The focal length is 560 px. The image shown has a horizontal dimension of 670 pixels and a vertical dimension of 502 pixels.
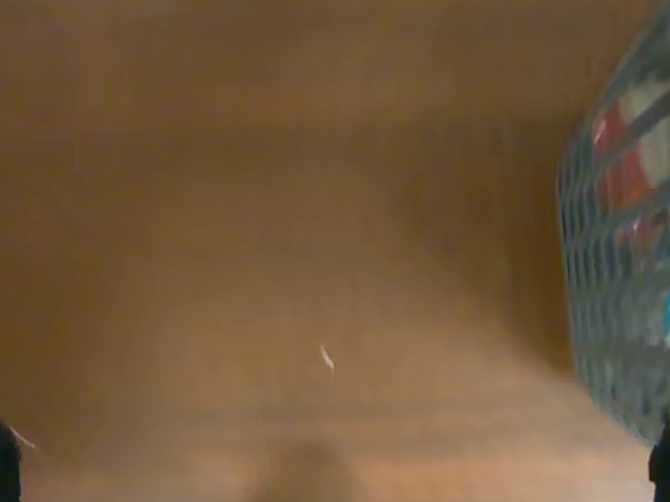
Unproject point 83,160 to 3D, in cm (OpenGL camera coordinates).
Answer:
(-20.7, 7.5, -47.9)

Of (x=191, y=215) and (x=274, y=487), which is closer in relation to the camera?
(x=274, y=487)

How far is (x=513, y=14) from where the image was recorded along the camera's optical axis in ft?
1.540

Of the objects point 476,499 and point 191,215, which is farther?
point 191,215

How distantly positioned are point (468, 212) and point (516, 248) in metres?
0.048

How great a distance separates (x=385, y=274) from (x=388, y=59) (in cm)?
18.1

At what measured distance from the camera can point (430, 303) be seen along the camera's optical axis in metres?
0.443

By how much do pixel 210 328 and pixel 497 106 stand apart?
11.65 inches

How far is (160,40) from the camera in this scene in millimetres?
488

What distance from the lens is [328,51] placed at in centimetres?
47.6

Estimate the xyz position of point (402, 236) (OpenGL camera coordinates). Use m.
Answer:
(0.055, 0.012, -0.451)

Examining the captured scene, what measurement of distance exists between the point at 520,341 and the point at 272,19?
0.338 m

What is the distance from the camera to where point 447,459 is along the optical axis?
0.427 meters

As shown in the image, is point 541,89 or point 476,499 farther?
point 541,89

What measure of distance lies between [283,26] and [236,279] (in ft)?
0.716

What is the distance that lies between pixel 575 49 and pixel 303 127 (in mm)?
239

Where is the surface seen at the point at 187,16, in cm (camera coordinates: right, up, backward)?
(-12.5, 20.1, -48.9)

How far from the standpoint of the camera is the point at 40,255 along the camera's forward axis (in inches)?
18.52

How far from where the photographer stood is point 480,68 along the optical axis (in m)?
0.465

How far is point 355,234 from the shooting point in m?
0.454

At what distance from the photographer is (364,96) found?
0.469 meters
